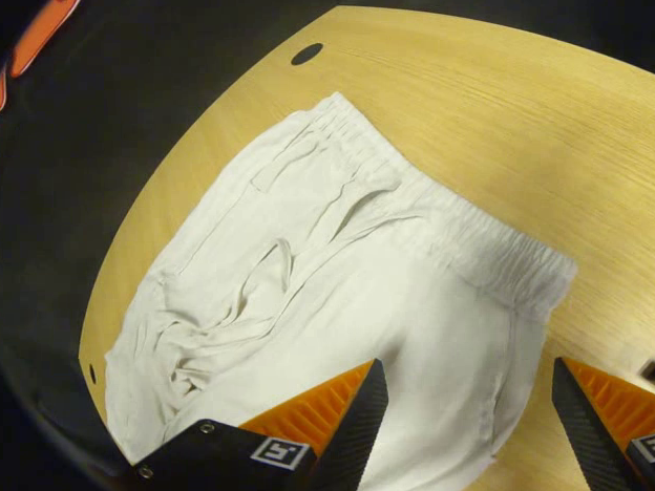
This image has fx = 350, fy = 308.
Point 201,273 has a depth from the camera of 34.0 cm.
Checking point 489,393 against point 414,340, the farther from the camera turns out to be point 414,340.
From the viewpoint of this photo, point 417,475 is 16.0 cm away.
